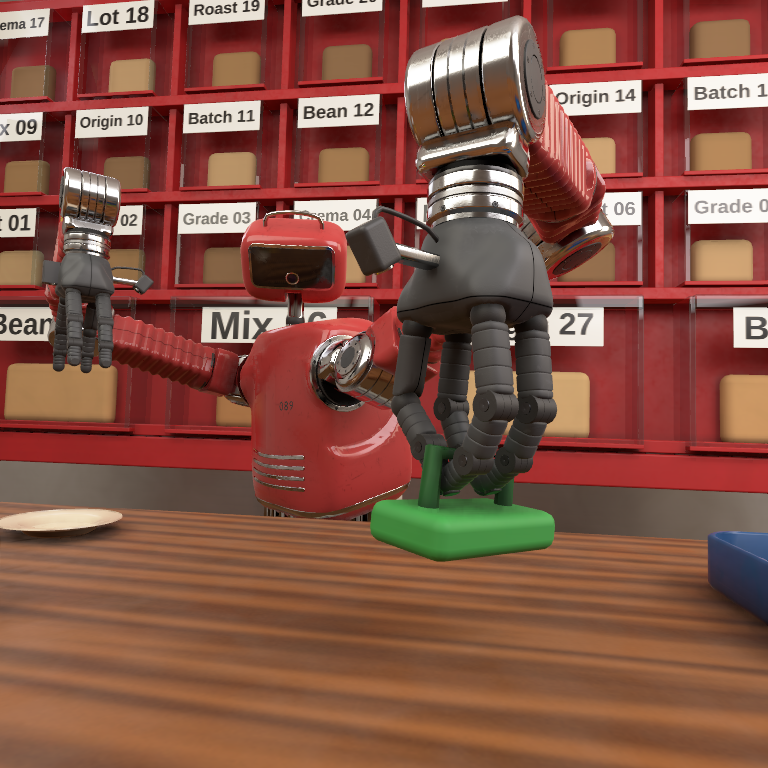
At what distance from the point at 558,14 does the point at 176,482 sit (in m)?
3.868

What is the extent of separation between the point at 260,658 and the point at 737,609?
1.162 ft

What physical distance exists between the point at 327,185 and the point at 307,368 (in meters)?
1.800

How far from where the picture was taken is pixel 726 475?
2210 millimetres

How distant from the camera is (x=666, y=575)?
0.511 metres

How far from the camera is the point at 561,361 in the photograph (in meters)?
2.451

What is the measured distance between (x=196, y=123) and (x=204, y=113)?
6.0 centimetres

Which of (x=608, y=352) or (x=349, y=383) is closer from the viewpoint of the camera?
(x=349, y=383)

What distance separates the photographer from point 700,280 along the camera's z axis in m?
2.362

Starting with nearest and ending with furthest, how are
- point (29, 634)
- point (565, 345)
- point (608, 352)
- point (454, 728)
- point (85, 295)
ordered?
point (454, 728)
point (29, 634)
point (85, 295)
point (565, 345)
point (608, 352)

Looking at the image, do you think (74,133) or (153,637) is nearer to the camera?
(153,637)

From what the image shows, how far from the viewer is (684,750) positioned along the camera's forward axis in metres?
0.236

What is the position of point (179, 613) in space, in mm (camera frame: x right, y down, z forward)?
(-140, 157, 380)

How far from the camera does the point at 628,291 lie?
231.1cm

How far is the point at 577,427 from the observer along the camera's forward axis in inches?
93.18

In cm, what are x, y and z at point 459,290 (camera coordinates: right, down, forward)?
(4.2, -5.1, 30.6)

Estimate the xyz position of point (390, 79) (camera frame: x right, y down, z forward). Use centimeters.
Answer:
(3.1, -144.5, 264.2)

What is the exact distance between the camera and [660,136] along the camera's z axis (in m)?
2.366

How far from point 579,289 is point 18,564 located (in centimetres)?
224.4

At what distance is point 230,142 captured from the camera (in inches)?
107.68

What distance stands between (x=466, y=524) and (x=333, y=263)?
0.757 metres

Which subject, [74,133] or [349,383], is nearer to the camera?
[349,383]

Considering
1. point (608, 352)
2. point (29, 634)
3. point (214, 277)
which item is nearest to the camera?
point (29, 634)
